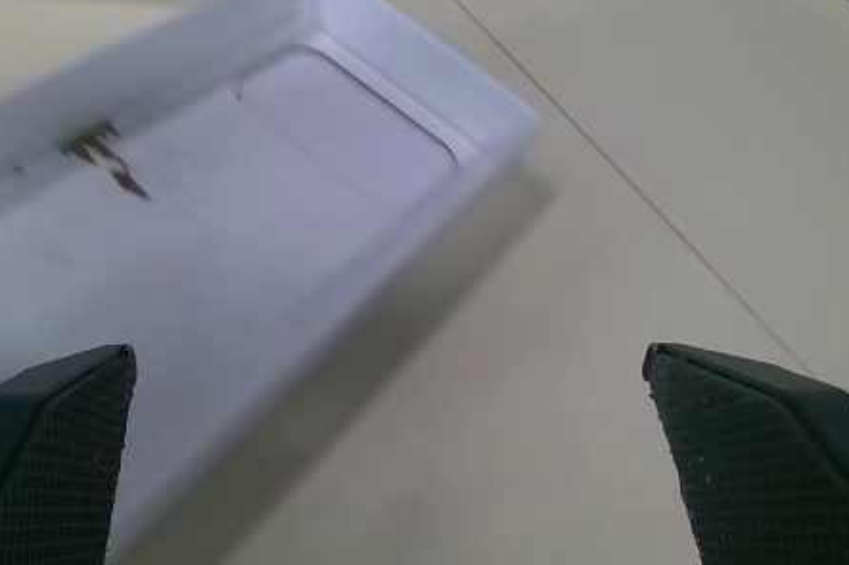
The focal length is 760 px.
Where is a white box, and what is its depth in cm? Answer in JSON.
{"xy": [307, 136], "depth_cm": 26.1}
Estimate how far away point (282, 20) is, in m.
0.282
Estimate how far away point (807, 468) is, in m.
0.069
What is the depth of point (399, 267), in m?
0.232
